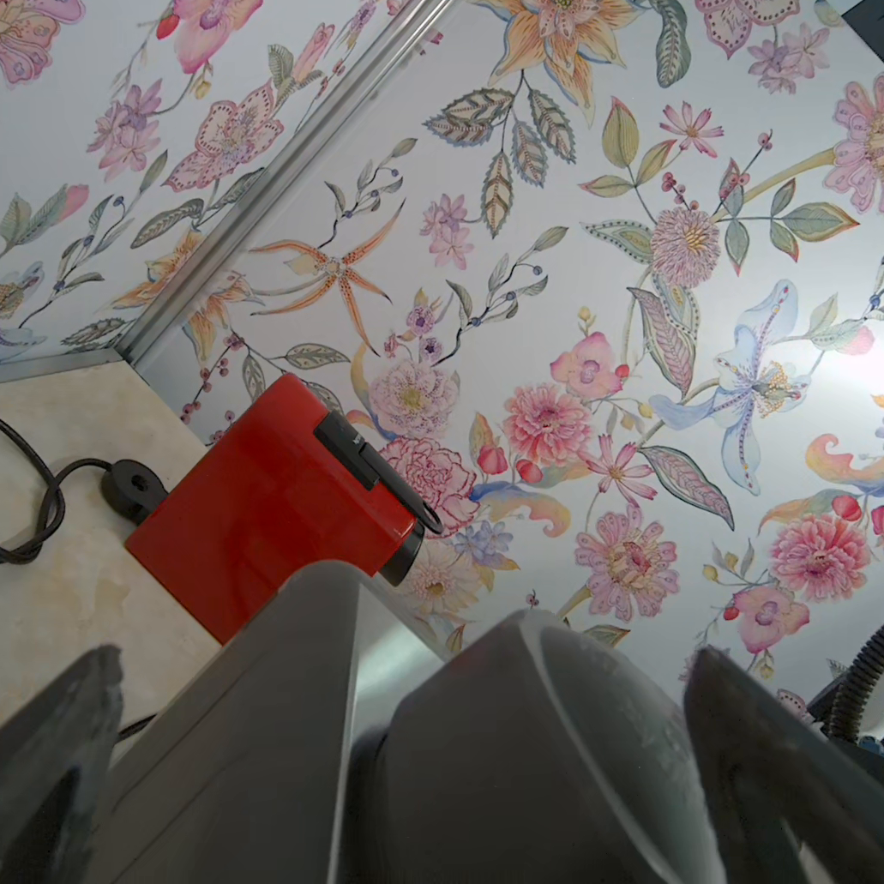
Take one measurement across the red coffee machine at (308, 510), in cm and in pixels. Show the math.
True span ~ 21.2 cm
Opposite edges: (201, 622), (370, 446)
Span in the image = sqrt((370 - 201)**2 + (622 - 446)**2) = 244 px
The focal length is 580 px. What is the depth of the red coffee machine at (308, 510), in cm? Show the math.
Distance = focal length * true span / span in the image = 580 * 21.2 / 244 = 50.4 cm
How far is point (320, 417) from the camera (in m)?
0.535
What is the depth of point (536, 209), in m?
0.780
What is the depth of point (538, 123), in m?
0.770
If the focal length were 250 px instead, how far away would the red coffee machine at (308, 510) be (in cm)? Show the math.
Distance = focal length * true span / span in the image = 250 * 21.2 / 244 = 21.7 cm
